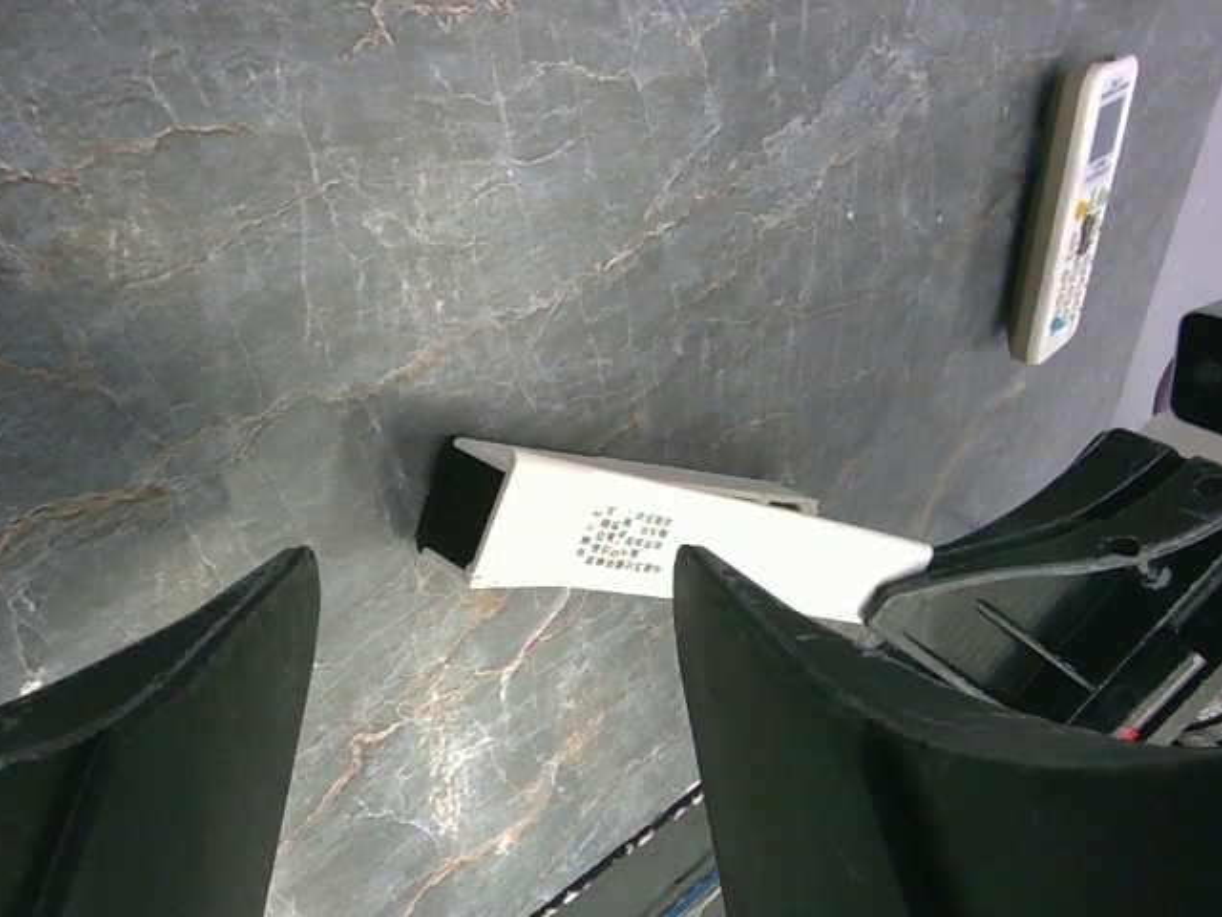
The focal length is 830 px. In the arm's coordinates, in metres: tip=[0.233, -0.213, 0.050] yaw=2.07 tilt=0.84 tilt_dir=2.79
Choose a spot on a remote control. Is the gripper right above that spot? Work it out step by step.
Remote control: pixel (1095, 94)
Going straight down, the gripper lands at: (365, 492)
Error right in the image ≈ 0.336 m
Error up in the image ≈ 0.089 m
Image right, in the arm's axes = (cos(yaw), sin(yaw)) = (cos(2.07), sin(2.07)) = (-0.479, 0.878)
Image up, in the arm's axes = (-sin(yaw), cos(yaw)) = (-0.878, -0.479)
Move = error right × image right + error up × image up = 0.336 × (-0.479, 0.878) + 0.089 × (-0.878, -0.479) = (-0.239, 0.252) m
New position = tip + move = (0.233, -0.213) + (-0.239, 0.252) = (-0.006, 0.039) m
Length of the move = √((-0.239)² + 0.252²) = 0.347 m
Lined up (within 0.02 m)? 0.347 ≥ 0.02, so no
